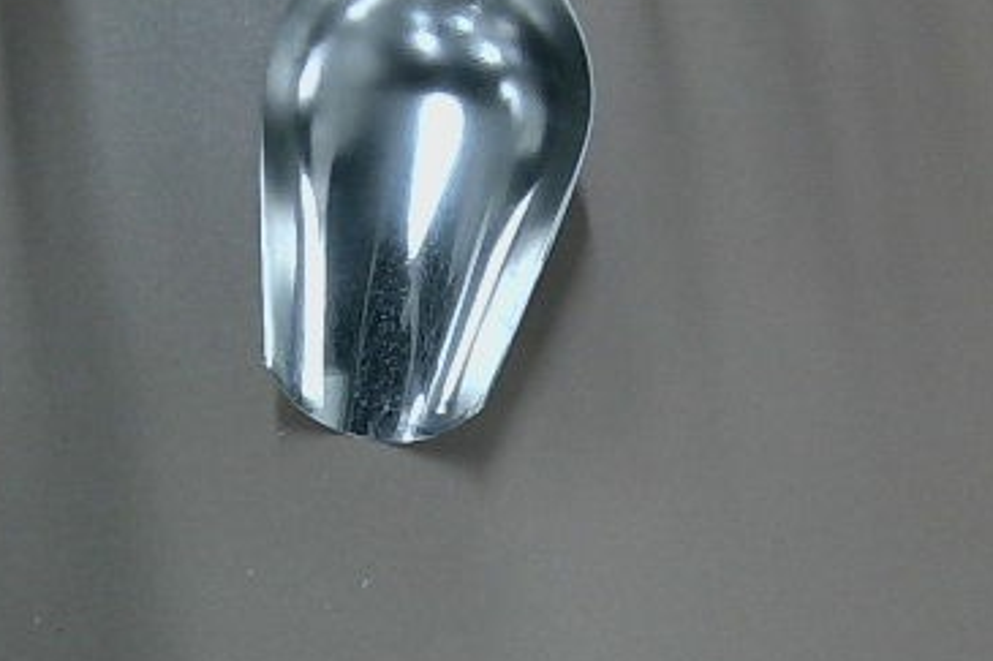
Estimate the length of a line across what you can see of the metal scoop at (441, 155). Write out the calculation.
Real span ≈ 9.3 cm
Opposite edges: (262, 144), (577, 165)
Apparent span = √((577 − 262)² + (165 − 144)²) = 316 px
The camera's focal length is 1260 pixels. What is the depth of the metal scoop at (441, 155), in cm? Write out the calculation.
Depth = focal length × real span ÷ apparent span = 1260 × 9.3 ÷ 316 = 37.1 cm
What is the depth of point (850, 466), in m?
0.404
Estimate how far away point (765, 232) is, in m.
0.408
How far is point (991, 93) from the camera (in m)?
0.415
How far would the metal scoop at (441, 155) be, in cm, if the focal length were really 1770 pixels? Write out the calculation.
Depth = focal length × real span ÷ apparent span = 1770 × 9.3 ÷ 316 = 52.1 cm
